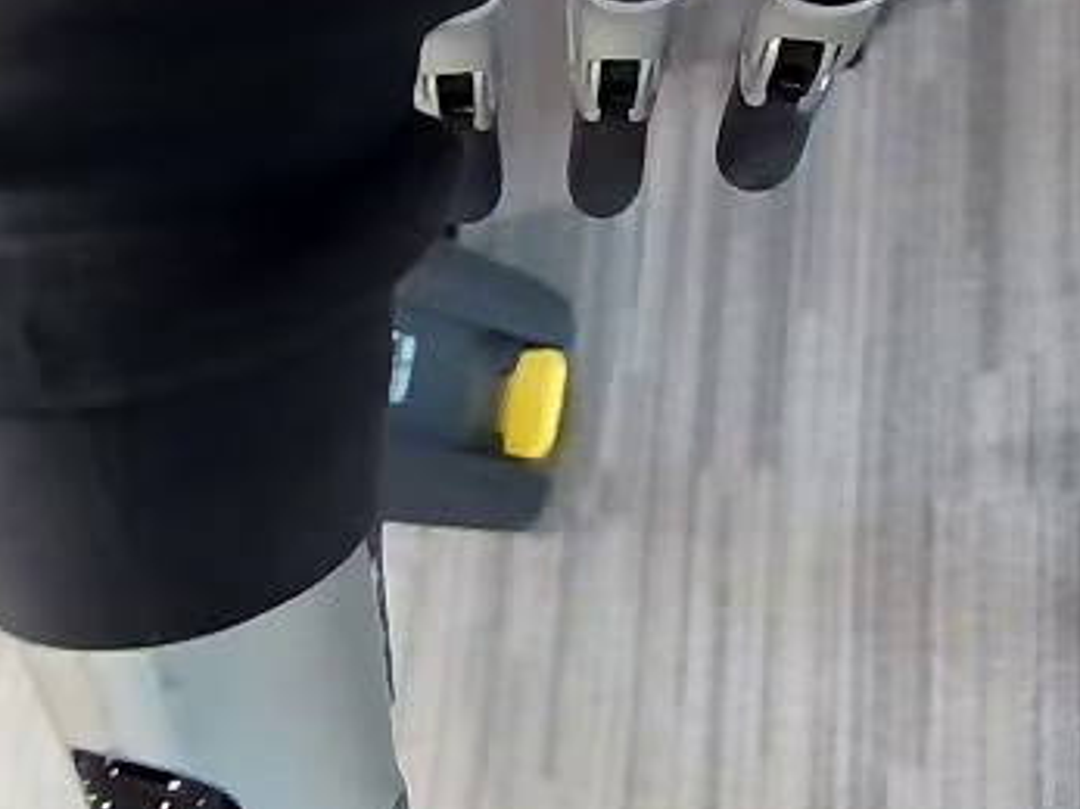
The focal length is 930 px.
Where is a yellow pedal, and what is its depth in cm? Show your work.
Location: (533, 390)
Edges: (535, 350), (535, 458)
Size in pixels = 458 - 350 = 108 px
True size ≈ 11.8 cm
Distance from the camera = focal length · true size / size in pixels = 930 · 11.8 / 108 = 101.6 cm
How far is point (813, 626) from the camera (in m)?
0.72
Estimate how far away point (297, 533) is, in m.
0.06
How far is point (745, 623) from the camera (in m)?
0.77
